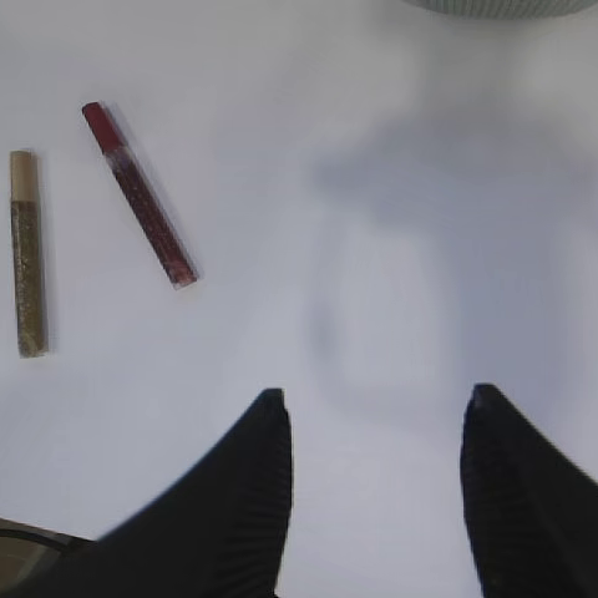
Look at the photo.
quick check: the red pen left or right of the tool tip
Answer:
Left.
